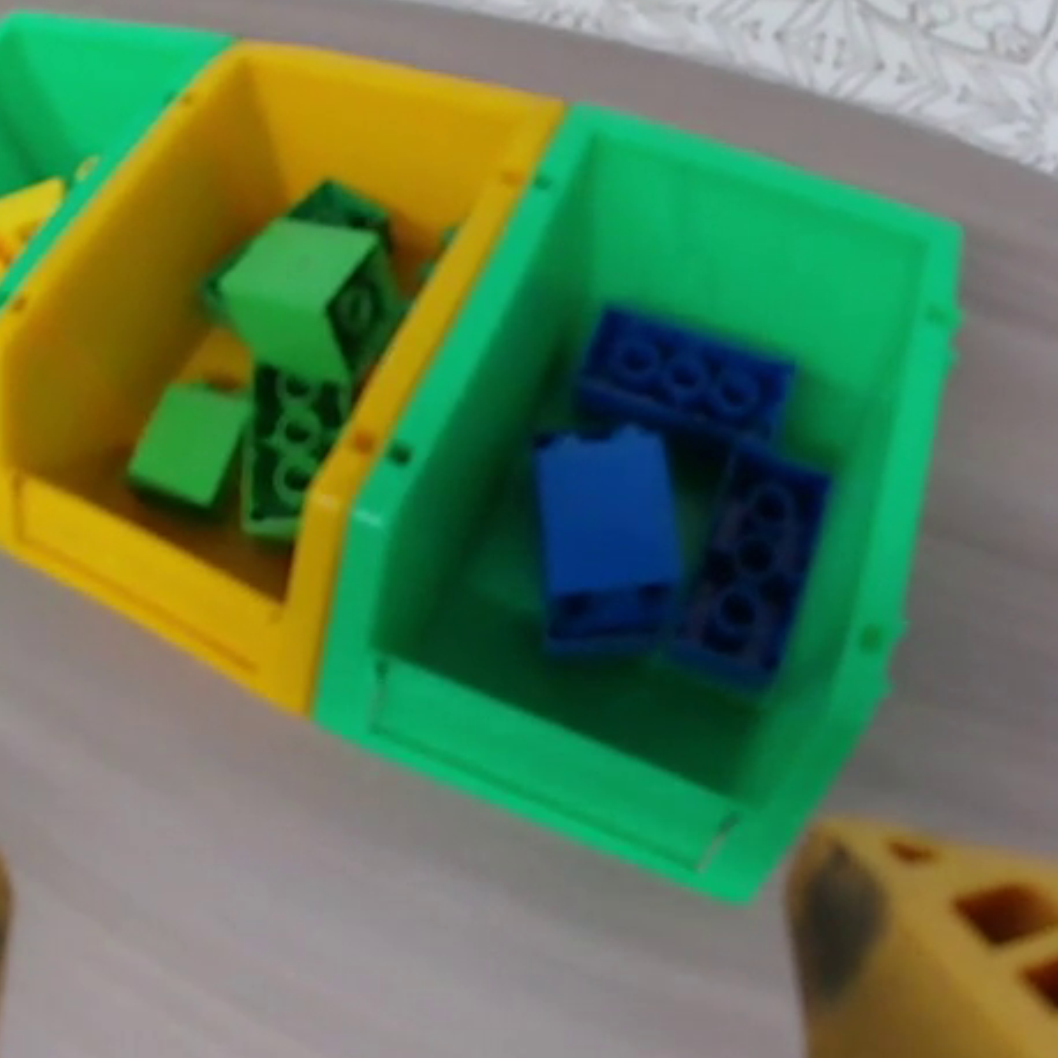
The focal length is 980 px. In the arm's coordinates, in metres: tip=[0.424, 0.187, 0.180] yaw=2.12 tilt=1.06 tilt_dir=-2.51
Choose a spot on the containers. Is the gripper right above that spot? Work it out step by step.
Containers: pixel (530, 749)
Where the gripper would land: (517, 935)
Error right in the picture ~ 0.006 m
Error up in the picture ~ 0.044 m
Picture right, in the arm's axes = (cos(yaw), sin(yaw)) = (cos(2.12), sin(2.12)) = (-0.522, 0.853)
Picture up, in the arm's axes = (-sin(yaw), cos(yaw)) = (-0.853, -0.522)
Move = error right * picture right + error up * picture up = 0.006 * (-0.522, 0.853) + 0.044 * (-0.853, -0.522) = (-0.041, -0.018) m
Goal = tip + move = (0.424, 0.187) + (-0.041, -0.018) = (0.383, 0.169) m
Length of the move = sqrt((-0.041)**2 + (-0.018)**2) = 0.045 m
Lined up (within 0.02 m)? 0.045 >= 0.02, so no
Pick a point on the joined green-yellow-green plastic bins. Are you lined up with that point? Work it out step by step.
Joined green-yellow-green plastic bins: pixel (151, 560)
Where the gripper would land: (517, 935)
Error right in the picture ~ -0.091 m
Error up in the picture ~ 0.097 m
Picture right, in the arm's axes = (cos(yaw), sin(yaw)) = (cos(2.12), sin(2.12)) = (-0.522, 0.853)
Picture up, in the arm's axes = (-sin(yaw), cos(yaw)) = (-0.853, -0.522)
Move = error right * picture right + error up * picture up = -0.091 * (-0.522, 0.853) + 0.097 * (-0.853, -0.522) = (-0.035, -0.128) m
Goal = tip + move = (0.424, 0.187) + (-0.035, -0.128) = (0.389, 0.059) m
Length of the move = sqrt((-0.035)**2 + (-0.128)**2) = 0.133 m
Lined up (within 0.02 m)? 0.133 >= 0.02, so no
